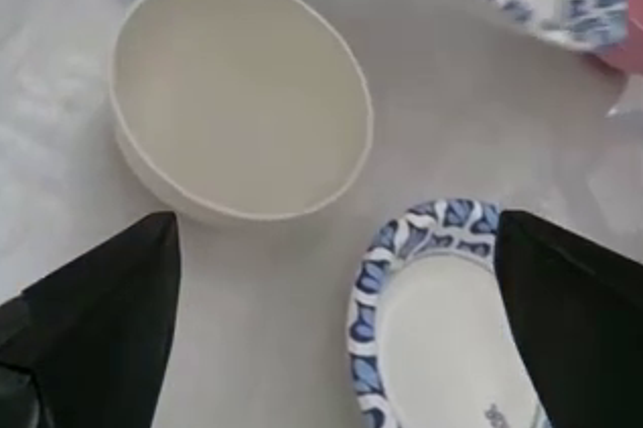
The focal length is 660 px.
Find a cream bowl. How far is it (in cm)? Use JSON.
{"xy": [238, 82], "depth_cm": 44.4}
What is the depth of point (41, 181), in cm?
37.0
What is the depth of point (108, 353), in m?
0.074
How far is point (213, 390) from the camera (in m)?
0.353
